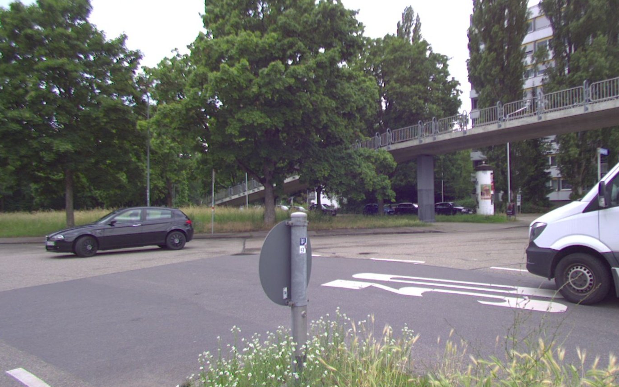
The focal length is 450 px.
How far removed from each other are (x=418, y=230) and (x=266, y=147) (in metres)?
8.99

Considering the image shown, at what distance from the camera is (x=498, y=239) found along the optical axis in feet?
55.7

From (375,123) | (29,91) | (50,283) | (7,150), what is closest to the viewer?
(50,283)

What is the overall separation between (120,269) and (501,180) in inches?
1667

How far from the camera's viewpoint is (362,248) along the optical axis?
46.8ft

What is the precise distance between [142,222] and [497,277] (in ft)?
36.0

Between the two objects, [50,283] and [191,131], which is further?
[191,131]

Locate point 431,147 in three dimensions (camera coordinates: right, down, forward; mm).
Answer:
(7786, -2818, 28015)

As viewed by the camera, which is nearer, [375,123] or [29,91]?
[29,91]

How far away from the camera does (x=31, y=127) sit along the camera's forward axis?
26409 millimetres

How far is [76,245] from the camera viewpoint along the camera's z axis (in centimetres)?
1383

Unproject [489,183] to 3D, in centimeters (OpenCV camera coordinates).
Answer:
(1438, -75, 3460)

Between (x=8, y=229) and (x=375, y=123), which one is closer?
(x=8, y=229)

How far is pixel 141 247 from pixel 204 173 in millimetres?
10891

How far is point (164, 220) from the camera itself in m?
15.0

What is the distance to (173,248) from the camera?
14953 mm

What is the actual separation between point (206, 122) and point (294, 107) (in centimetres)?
630

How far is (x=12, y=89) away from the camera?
22212mm

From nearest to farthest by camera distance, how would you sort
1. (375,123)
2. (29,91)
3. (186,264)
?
(186,264)
(29,91)
(375,123)

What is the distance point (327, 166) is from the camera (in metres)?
23.8

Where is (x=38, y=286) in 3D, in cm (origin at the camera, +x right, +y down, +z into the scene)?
(-496, 167, 877)

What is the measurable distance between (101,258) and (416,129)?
25837 millimetres

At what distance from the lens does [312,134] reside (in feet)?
70.5
